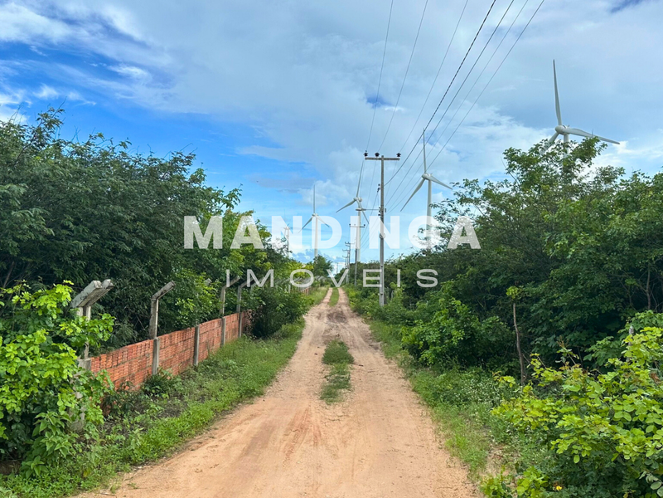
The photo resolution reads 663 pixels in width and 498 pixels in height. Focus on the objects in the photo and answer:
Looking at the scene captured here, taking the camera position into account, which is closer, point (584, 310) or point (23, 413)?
point (23, 413)

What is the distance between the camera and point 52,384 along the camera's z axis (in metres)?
4.84

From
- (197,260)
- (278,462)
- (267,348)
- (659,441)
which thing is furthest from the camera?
(267,348)

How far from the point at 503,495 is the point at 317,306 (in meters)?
33.2

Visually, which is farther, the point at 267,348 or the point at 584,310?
the point at 267,348

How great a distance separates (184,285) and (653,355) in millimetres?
8349

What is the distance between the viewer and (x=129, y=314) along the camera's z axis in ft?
27.2

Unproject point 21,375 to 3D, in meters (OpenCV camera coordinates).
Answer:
(-3.06, 1.24, 4.50)

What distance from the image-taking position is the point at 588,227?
24.5ft

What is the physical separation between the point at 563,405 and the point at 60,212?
21.1ft

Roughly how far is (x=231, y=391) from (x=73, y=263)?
3.78m

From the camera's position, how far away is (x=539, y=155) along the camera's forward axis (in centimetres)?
1238

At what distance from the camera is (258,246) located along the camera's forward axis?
1588 centimetres

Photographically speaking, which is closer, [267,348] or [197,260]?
[197,260]

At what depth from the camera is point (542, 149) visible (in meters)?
12.6

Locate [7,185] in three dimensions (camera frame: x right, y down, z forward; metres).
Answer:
(-3.64, -0.71, 5.13)

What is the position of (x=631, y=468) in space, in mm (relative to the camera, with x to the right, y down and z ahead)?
(2149, 1573, 3275)

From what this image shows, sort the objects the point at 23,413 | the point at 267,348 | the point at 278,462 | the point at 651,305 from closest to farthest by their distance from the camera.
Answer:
the point at 23,413, the point at 278,462, the point at 651,305, the point at 267,348

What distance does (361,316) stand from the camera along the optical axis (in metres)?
28.8

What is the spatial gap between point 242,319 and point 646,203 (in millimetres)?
12022

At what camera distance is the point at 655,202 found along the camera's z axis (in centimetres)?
648

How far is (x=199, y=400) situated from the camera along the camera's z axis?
8023 mm

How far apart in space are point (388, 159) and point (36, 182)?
21330mm
